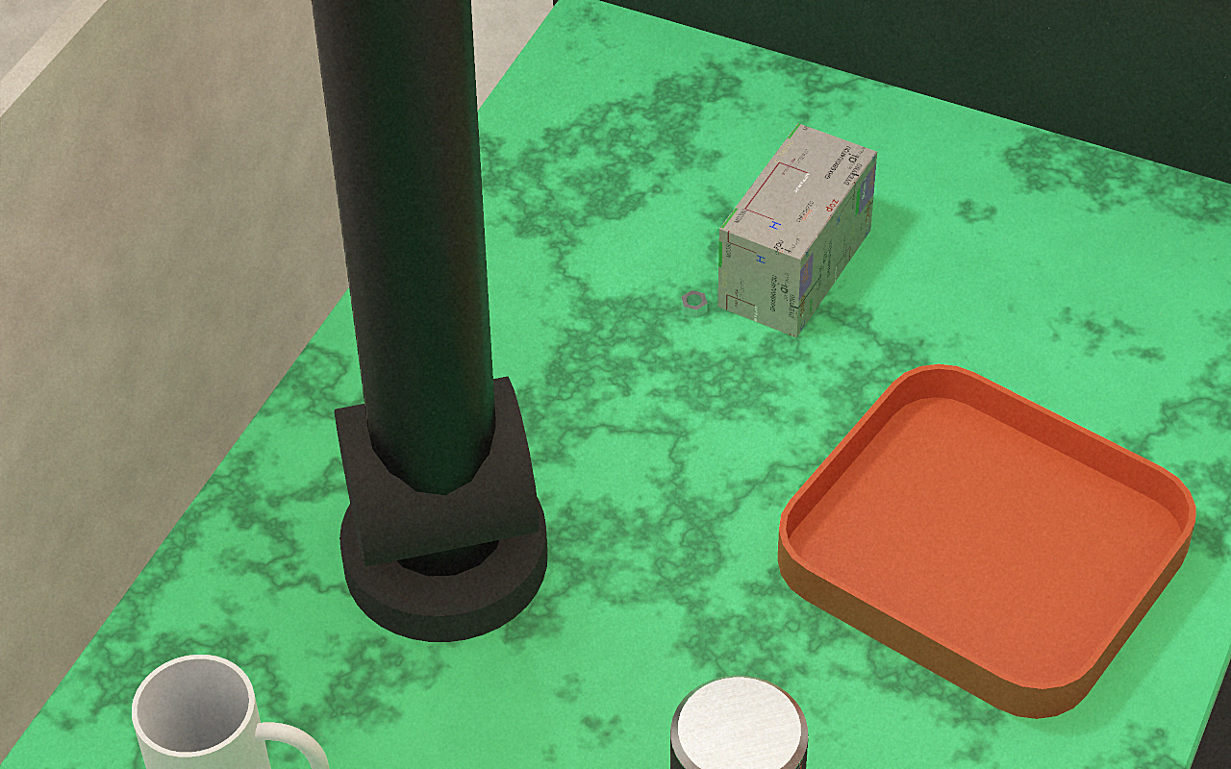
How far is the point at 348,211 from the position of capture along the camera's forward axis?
4.128ft

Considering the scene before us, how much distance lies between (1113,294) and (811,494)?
11.24 inches

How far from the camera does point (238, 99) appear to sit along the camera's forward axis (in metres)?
1.947

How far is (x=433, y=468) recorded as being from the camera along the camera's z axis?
55.97 inches

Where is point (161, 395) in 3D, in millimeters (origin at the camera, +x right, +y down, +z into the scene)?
(-360, 9, 1984)

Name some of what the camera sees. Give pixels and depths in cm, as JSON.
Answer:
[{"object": "box", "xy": [796, 229], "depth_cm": 163.6}]

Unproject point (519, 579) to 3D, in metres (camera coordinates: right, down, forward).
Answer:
(-0.058, 0.117, 1.507)

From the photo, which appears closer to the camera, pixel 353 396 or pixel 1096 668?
pixel 1096 668

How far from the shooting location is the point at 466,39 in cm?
117.4

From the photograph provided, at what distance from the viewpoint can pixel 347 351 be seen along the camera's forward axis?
167.5 centimetres

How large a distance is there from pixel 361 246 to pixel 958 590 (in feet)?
1.545

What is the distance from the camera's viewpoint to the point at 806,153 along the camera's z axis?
1683 mm

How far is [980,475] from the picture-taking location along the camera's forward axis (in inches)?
62.67

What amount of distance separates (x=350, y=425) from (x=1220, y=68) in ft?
2.162

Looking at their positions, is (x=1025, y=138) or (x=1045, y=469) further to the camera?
(x=1025, y=138)

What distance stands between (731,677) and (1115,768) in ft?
0.819

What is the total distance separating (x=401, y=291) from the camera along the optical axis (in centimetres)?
128.8
